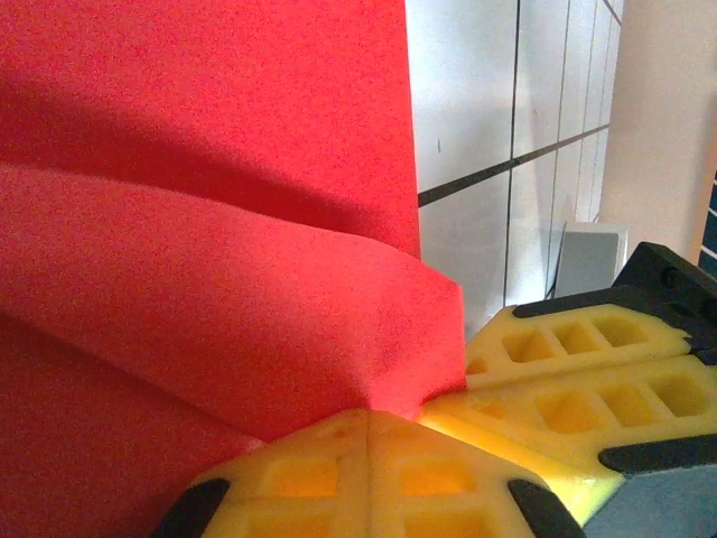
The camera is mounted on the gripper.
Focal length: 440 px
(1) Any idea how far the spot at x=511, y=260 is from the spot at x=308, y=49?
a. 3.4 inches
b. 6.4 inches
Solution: b. 6.4 inches
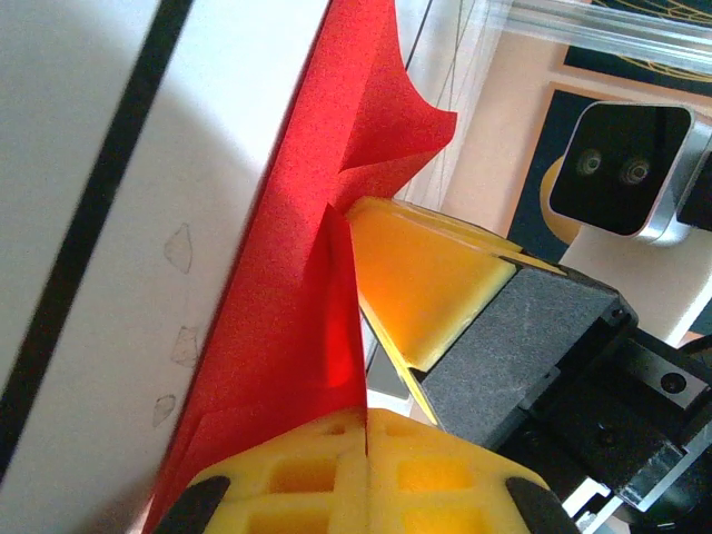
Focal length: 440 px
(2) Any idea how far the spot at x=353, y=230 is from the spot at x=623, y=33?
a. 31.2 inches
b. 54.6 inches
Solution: a. 31.2 inches
